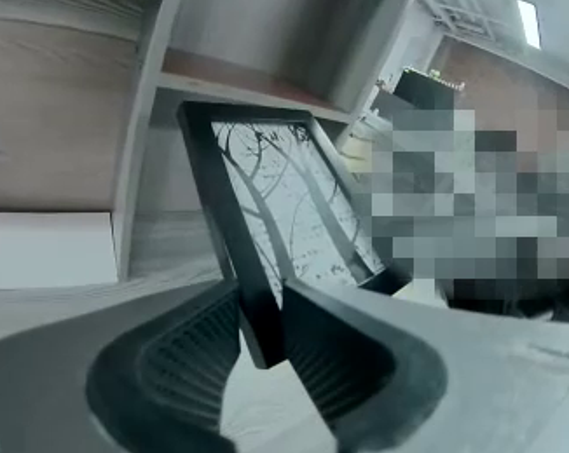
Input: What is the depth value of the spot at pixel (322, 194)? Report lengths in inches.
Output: Roughly 6.0 in.
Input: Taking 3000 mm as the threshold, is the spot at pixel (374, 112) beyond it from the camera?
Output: Nope
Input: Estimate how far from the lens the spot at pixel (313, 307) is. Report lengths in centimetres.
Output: Roughly 9.5 cm.
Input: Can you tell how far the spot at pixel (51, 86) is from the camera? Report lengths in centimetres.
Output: Looks like 20.1 cm.
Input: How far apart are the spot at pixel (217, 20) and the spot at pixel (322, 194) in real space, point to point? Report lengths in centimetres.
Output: Around 26.7 cm.
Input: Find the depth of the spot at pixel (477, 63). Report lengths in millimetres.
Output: Estimated at 3509 mm.
